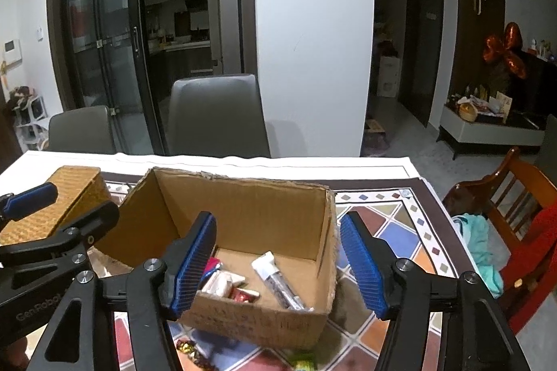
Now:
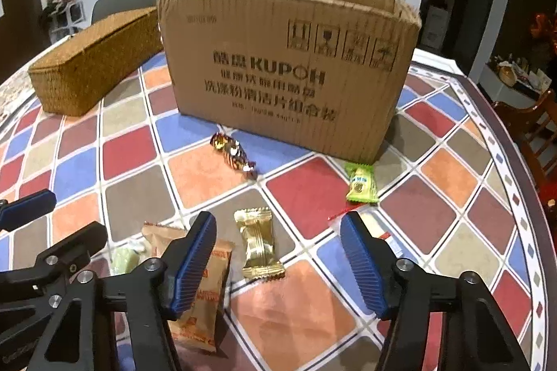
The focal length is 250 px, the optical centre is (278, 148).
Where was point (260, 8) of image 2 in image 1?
hidden
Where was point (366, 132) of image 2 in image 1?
[299, 345]
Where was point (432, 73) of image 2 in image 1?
[383, 194]
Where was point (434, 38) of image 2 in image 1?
[390, 88]
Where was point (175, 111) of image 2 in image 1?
hidden
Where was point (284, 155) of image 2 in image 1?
[237, 352]
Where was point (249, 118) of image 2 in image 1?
[202, 328]
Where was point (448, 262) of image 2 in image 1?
out of view
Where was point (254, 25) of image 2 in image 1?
hidden
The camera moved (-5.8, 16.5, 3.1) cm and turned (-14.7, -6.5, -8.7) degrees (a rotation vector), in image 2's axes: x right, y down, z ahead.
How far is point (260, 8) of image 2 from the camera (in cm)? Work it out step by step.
Same point in image 1: hidden, so can't triangulate
Depth ≈ 16.6 cm
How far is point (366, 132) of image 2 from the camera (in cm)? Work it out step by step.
Same point in image 1: (299, 345)
Lens distortion: too large to triangulate
Depth ≈ 21.2 cm
